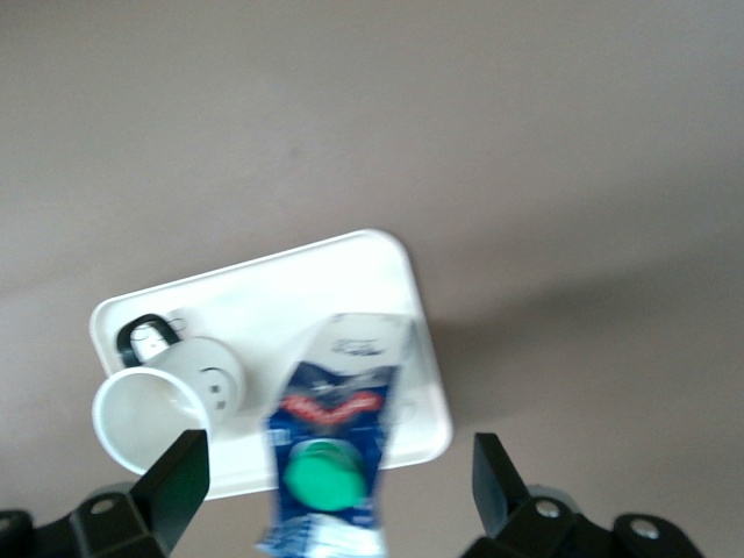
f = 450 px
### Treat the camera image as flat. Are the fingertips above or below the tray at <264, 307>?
below

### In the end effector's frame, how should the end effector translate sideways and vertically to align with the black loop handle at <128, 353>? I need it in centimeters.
left: 19.2 centimeters, down: 2.5 centimeters

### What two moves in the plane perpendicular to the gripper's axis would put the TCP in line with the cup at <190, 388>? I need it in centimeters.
left: 13.2 centimeters, down: 4.6 centimeters

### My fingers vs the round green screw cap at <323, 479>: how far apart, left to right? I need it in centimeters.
left: 1.3 centimeters

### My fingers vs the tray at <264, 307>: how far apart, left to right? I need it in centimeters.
left: 8.8 centimeters

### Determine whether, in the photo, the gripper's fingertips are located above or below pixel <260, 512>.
above

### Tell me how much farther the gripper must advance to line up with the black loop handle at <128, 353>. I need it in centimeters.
20.8 centimeters

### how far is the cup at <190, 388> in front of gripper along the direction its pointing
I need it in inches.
7.2 inches

